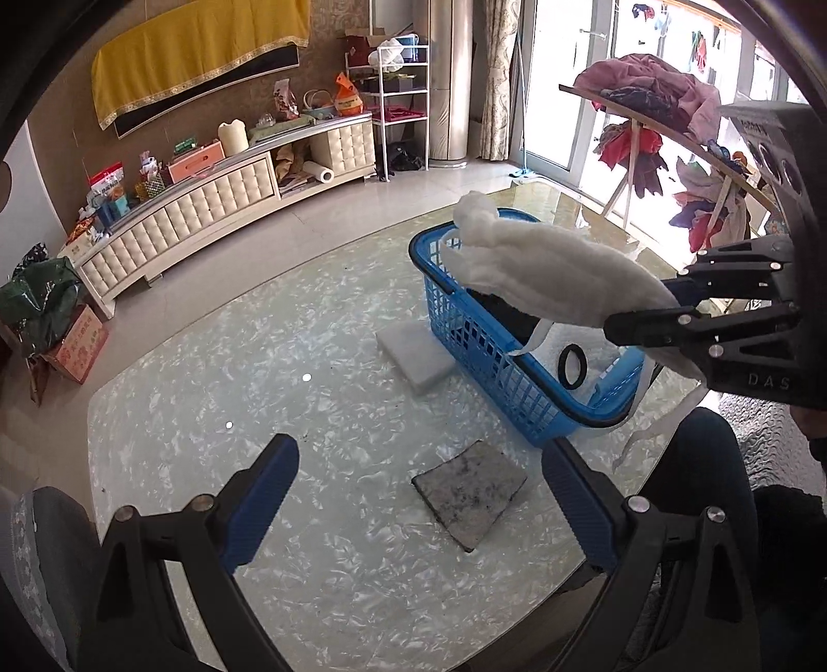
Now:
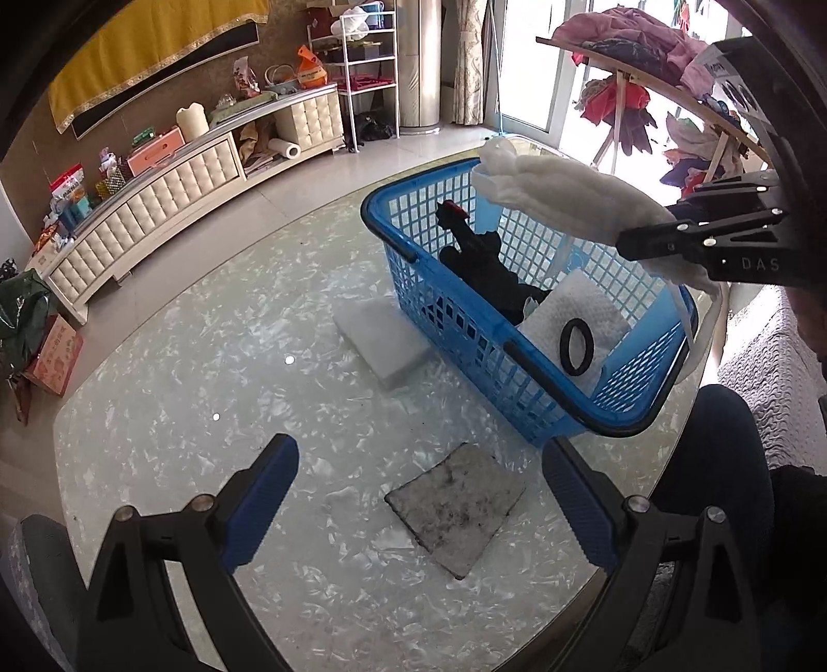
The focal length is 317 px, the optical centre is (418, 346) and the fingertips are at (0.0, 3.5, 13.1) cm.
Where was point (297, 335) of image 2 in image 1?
[343, 346]
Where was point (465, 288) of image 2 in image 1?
[487, 315]
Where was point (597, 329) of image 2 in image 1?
[591, 354]
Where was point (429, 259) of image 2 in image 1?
[461, 291]
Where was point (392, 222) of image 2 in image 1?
[431, 259]
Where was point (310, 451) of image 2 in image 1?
[350, 440]
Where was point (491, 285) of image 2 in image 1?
[507, 314]
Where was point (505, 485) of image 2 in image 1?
[510, 475]
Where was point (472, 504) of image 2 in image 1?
[482, 490]
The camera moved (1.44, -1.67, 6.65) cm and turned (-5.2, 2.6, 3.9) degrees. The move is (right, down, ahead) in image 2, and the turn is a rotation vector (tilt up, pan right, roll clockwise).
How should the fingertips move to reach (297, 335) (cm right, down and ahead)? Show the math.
Match in image 1: (343, 346)
Lens distortion: too large to triangulate
Estimated depth ≈ 32.1 cm
Right of the camera ≈ -12.8 cm
Down from the camera ≈ -1.2 cm
Offset = (right, down, depth) − fingertips = (-12.8, -1.2, 32.1) − (0.0, 3.5, 13.1) = (-12.8, -4.7, 19.0) cm
If I closed now, would that point be between the fingertips? no
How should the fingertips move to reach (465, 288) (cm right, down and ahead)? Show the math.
Match in image 1: (487, 315)
Lens distortion: small
With the camera's turn undone = (487, 315) rotated by (5.2, -2.6, -3.9) degrees = (470, 282)
Parallax in y = 282 − 288 = -6 px, too small to triangulate
Estimated depth ≈ 18.4 cm
Right of the camera ≈ 2.8 cm
Down from the camera ≈ -3.5 cm
Offset = (right, down, depth) − fingertips = (2.8, -3.5, 18.4) − (0.0, 3.5, 13.1) = (2.8, -7.0, 5.3) cm
If I closed now, would that point be between the fingertips? no
